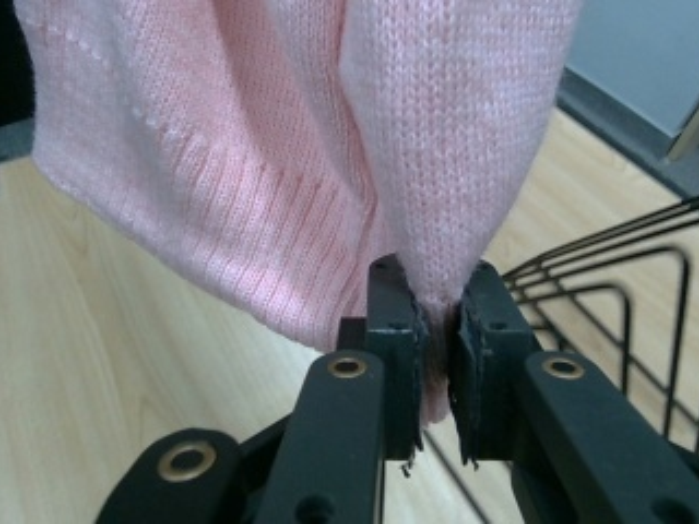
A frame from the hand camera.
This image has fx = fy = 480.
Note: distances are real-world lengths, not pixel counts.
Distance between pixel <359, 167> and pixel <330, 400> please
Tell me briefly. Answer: 5.5 cm
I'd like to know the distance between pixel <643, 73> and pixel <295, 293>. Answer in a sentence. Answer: They're about 151.0 cm apart.
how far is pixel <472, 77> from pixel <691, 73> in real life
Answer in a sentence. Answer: The distance is about 146.5 cm.
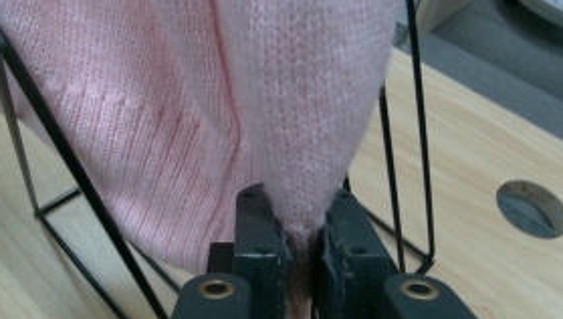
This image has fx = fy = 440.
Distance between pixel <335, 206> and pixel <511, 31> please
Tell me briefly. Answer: 175.8 cm
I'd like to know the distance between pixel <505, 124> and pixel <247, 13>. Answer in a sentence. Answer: They're about 35.0 cm apart.
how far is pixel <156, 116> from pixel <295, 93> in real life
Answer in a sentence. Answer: The distance is about 5.3 cm.
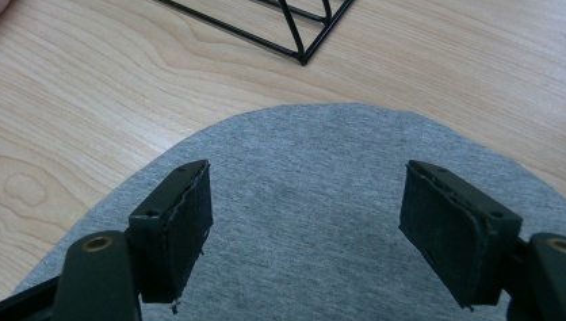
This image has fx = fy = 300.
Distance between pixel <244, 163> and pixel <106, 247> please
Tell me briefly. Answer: 7.8 cm
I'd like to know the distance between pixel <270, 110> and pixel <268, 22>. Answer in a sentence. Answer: They're about 7.2 cm apart.
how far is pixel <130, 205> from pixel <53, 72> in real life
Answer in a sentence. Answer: The distance is about 10.8 cm.
